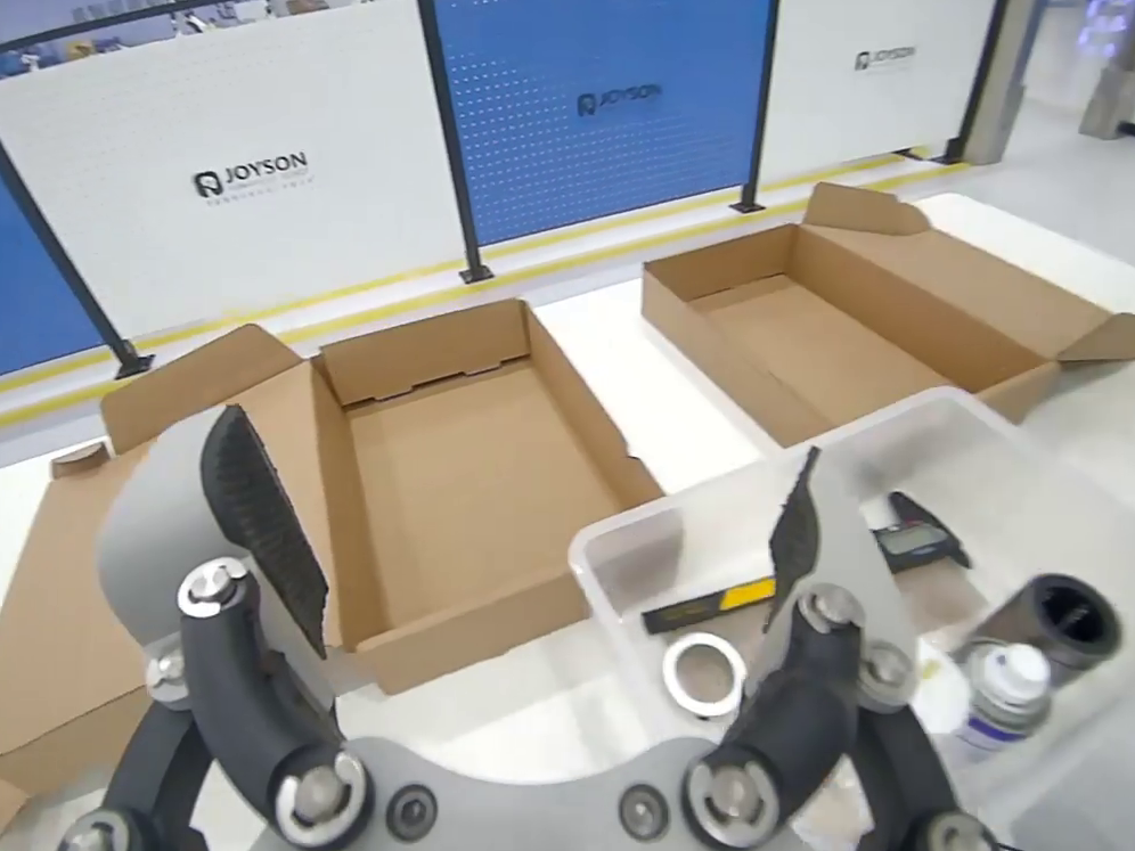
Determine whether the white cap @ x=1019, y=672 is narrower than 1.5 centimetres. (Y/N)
N
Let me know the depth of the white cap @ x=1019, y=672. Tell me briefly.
It's 22 centimetres away.
